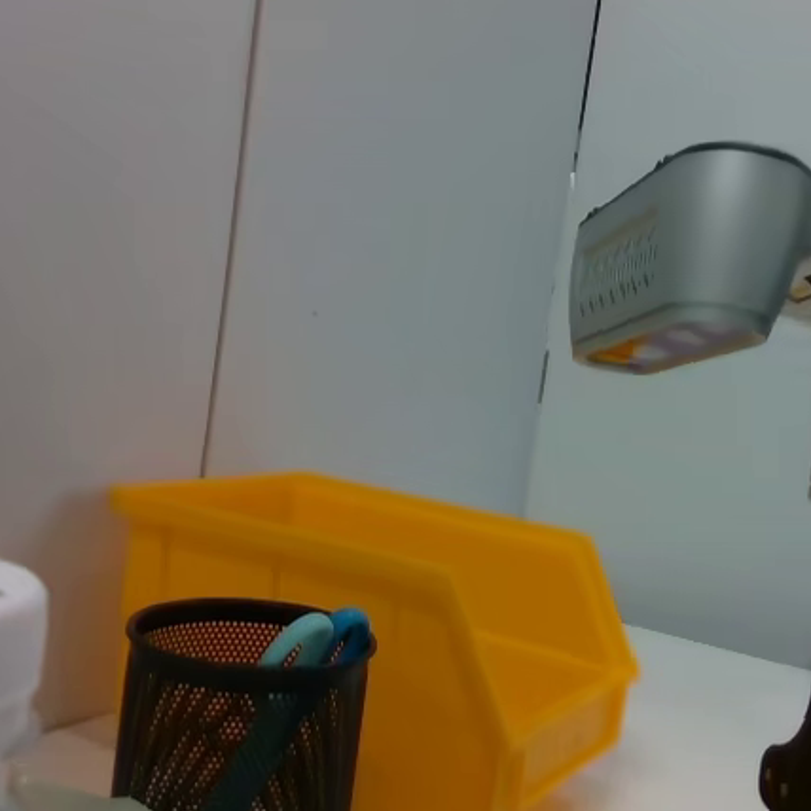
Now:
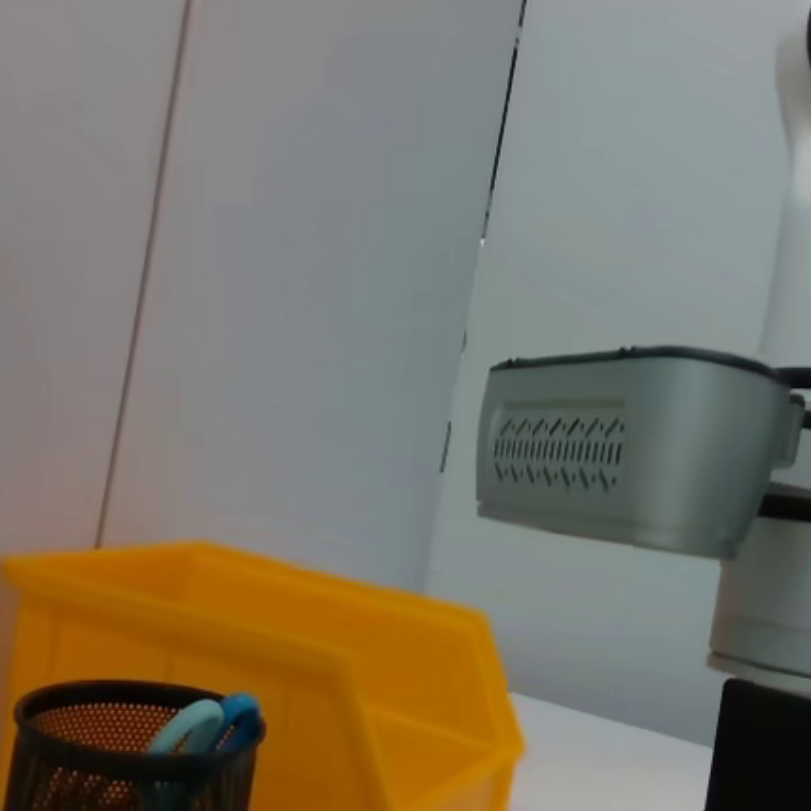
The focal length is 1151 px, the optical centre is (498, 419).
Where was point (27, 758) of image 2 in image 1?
[141, 672]
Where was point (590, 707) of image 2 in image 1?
[698, 636]
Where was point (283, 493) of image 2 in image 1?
[382, 423]
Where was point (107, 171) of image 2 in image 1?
[194, 92]
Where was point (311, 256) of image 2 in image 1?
[402, 179]
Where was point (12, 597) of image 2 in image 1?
[122, 525]
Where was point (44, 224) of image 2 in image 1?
[135, 147]
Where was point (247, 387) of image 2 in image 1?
[342, 315]
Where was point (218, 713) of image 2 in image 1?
[328, 626]
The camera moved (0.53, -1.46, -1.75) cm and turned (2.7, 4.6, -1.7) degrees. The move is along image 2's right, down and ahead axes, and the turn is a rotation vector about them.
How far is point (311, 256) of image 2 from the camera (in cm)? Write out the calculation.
Same point in image 1: (402, 179)
Lens distortion: small
Without the rotation = (402, 179) rotated by (-2.7, -4.6, 1.7) degrees = (316, 229)
Parallax in y = 229 - 256 = -27 px
Pixels from centre = 229 - 419 = -190 px
Depth = (focal length · move down - pixels from centre · move ahead) / parallax = (1151 · (-1.46) - (-190) · (-1.75)) / (-27) = (-1680.46 - 332.5) / (-27) = -2012.96 / (-27) = 74.6 cm
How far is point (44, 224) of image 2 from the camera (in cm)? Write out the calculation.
Same point in image 1: (135, 147)
Lens distortion: small
Without the rotation = (135, 147) rotated by (-2.7, -4.6, 1.7) degrees = (43, 185)
Parallax in y = 185 - 224 = -39 px
Pixels from centre = 185 - 419 = -234 px
Depth = (focal length · move down - pixels from centre · move ahead) / parallax = (1151 · (-1.46) - (-234) · (-1.75)) / (-39) = (-1680.46 - 409.5) / (-39) = -2089.96 / (-39) = 53.6 cm
